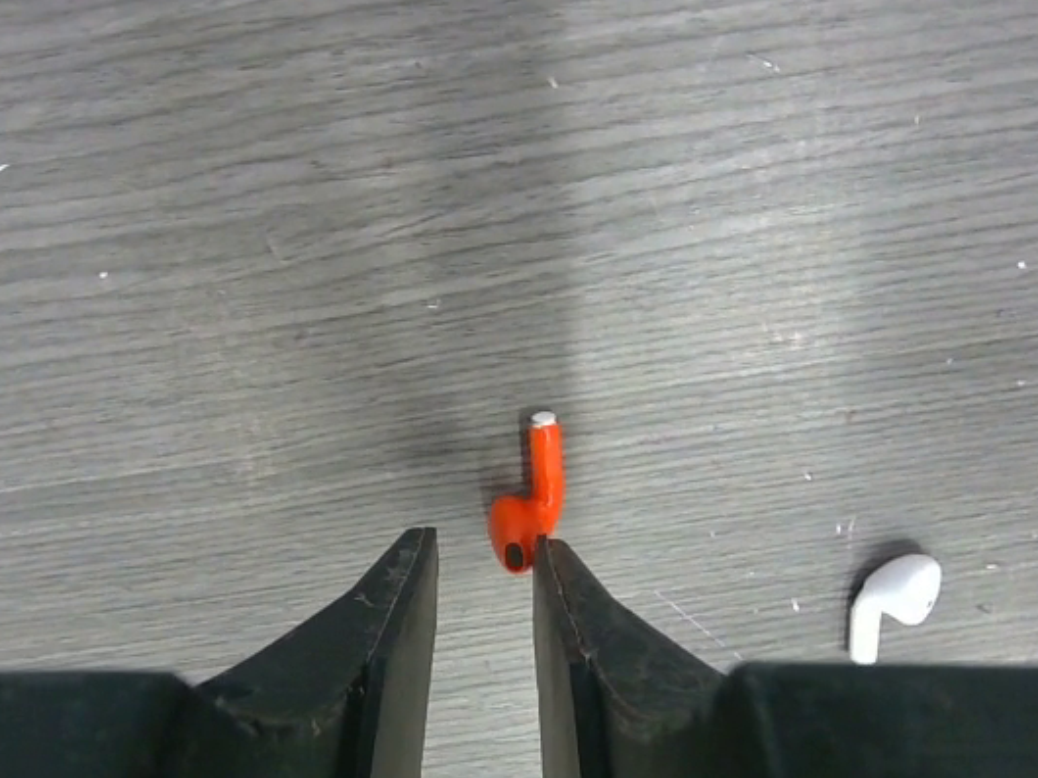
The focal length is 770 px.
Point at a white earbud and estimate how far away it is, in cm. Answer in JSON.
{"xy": [903, 592], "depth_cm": 16.9}
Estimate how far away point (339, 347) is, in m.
0.143
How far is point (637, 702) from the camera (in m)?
0.069
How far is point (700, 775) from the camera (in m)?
0.046
